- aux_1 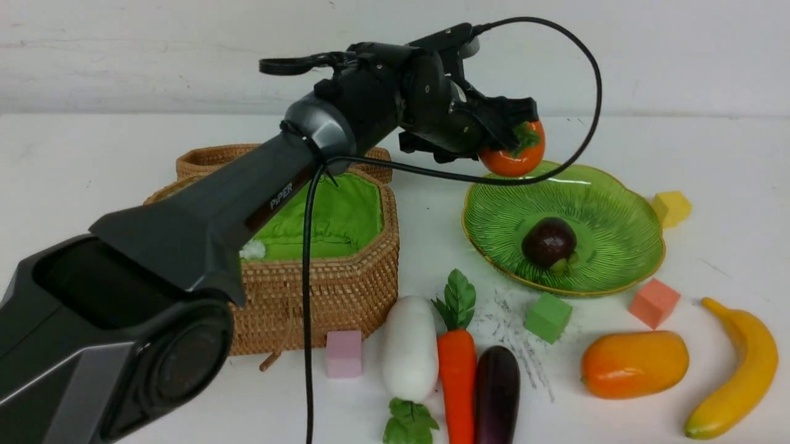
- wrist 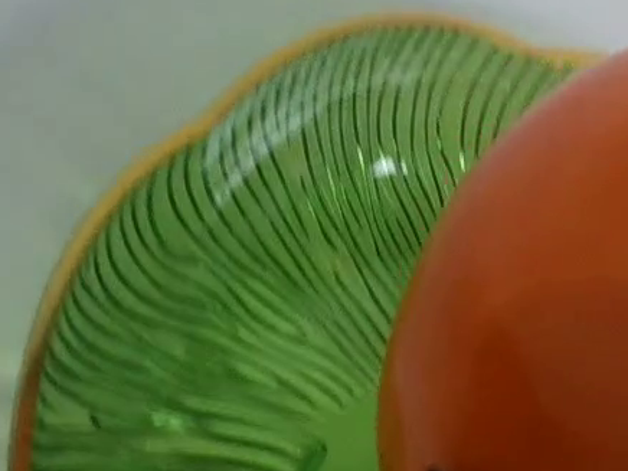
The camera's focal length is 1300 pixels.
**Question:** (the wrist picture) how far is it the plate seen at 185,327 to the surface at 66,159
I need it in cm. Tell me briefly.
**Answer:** approx 5.4 centimetres

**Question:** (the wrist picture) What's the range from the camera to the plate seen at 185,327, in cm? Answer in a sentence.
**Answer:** I'd say 24.6 centimetres.

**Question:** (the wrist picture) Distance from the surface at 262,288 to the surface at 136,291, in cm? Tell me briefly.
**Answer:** About 2.7 centimetres.

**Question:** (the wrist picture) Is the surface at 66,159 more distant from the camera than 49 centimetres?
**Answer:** No.

